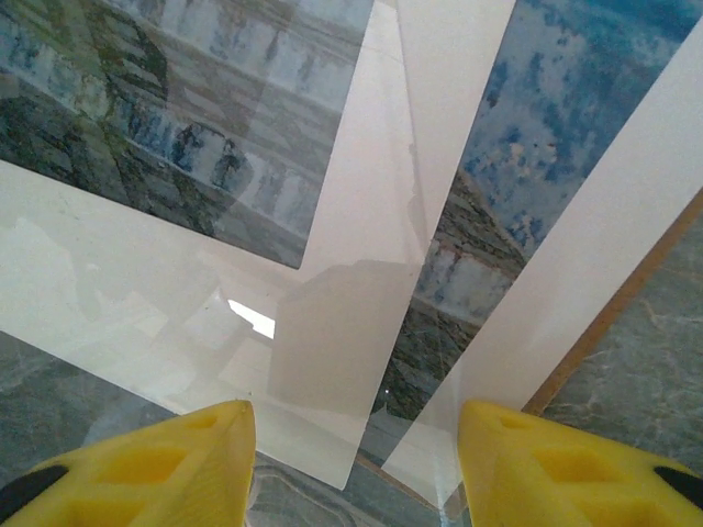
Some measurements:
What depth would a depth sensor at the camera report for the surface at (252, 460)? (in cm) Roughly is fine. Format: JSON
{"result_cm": 9}
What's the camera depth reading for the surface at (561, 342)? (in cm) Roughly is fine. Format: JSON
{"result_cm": 8}
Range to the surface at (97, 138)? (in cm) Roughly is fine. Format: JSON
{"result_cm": 10}
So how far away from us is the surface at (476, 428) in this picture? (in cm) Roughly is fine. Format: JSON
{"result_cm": 8}
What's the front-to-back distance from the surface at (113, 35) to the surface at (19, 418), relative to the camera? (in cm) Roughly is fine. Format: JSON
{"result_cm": 4}
